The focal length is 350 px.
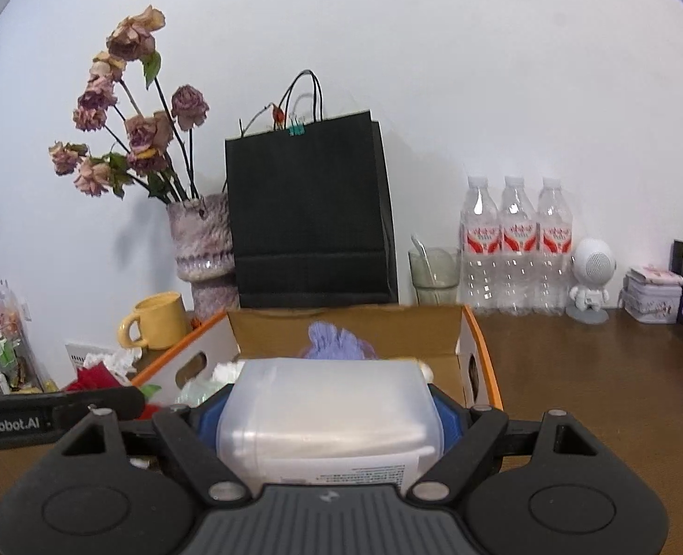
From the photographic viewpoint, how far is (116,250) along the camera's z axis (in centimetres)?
79.8

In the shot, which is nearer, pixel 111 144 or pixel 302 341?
pixel 302 341

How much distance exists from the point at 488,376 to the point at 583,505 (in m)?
0.230

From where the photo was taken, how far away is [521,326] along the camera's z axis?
1.599ft

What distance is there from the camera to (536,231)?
0.484 meters

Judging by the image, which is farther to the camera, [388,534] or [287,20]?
[287,20]

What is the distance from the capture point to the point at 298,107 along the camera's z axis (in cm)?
57.6

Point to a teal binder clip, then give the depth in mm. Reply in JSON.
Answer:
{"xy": [297, 130], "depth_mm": 493}

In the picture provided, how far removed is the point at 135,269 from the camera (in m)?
0.793

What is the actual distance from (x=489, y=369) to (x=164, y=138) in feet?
1.759

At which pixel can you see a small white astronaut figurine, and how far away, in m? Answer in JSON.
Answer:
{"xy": [590, 281], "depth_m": 0.458}

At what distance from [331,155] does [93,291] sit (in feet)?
2.864

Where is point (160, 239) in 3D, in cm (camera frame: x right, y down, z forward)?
(-43.1, -9.8, 74.5)

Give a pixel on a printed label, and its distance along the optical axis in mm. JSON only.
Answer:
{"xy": [339, 470], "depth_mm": 81}

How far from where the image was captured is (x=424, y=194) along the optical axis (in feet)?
1.854

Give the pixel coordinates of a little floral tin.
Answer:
(651, 292)

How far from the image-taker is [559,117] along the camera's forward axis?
45.7cm

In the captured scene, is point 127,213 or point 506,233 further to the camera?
point 127,213

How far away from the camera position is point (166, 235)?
735 millimetres

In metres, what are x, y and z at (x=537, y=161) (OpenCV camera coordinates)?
(0.328, -0.201, 0.492)

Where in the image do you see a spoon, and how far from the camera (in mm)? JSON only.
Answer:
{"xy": [425, 256], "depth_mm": 572}

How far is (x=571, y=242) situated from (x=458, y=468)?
54.2 centimetres
